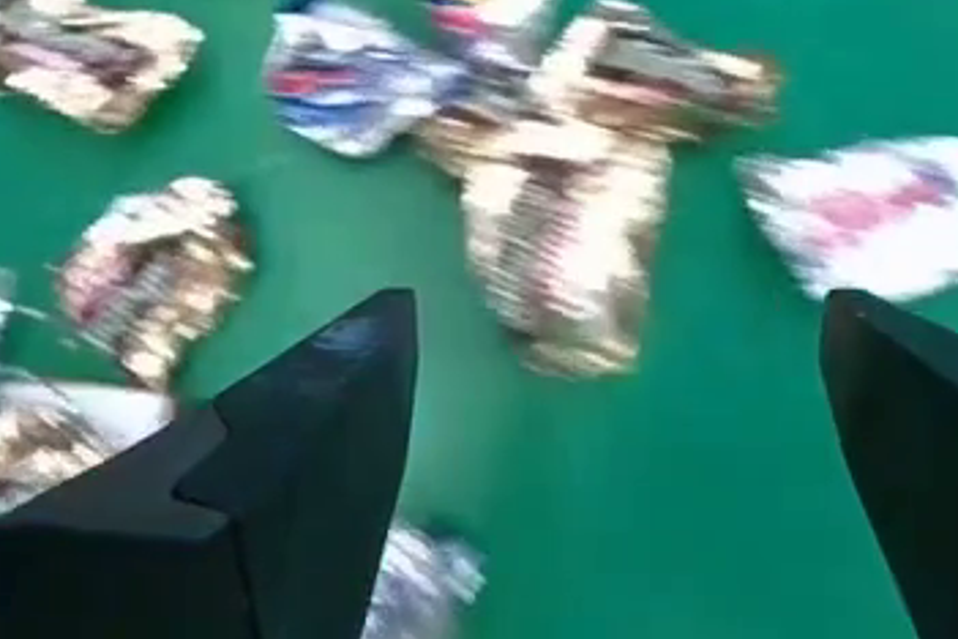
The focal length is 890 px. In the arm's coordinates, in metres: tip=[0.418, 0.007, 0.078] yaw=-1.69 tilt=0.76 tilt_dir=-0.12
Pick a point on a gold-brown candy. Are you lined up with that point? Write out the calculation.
Gold-brown candy: pixel (66, 53)
Spot straight below the gripper: (612, 432)
Error right in the image ≈ -0.117 m
Error up in the image ≈ 0.076 m
Image right, in the arm's axes = (cos(yaw), sin(yaw)) = (cos(-1.69), sin(-1.69)) = (-0.119, -0.993)
Image up, in the arm's axes = (-sin(yaw), cos(yaw)) = (0.993, -0.119)
Move = error right × image right + error up × image up = -0.117 × (-0.119, -0.993) + 0.076 × (0.993, -0.119) = (0.089, 0.107) m
Goal = tip + move = (0.418, 0.007) + (0.089, 0.107) = (0.507, 0.114) m
Distance to move = √(0.089² + 0.107²) = 0.139 m
Lined up (within 0.02 m)? 0.139 ≥ 0.02, so no
